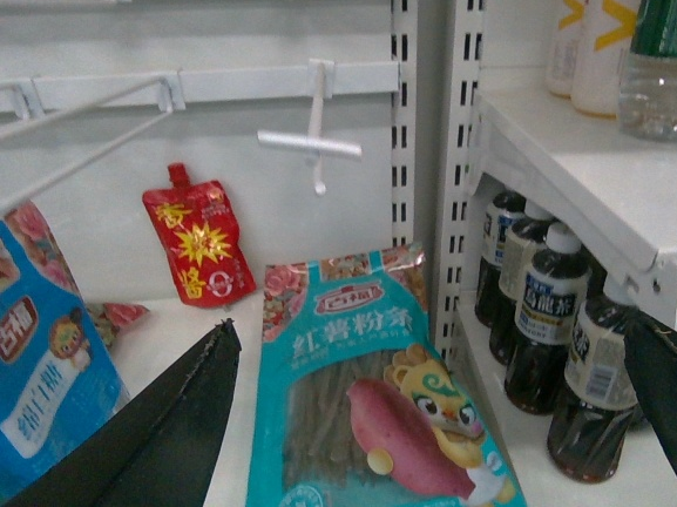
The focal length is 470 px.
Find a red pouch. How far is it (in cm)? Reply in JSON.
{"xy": [191, 216], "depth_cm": 52.9}
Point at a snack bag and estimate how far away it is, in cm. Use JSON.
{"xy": [366, 421], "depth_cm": 36.8}
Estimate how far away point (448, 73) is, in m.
0.519
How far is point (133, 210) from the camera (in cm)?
53.1
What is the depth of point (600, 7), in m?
0.378
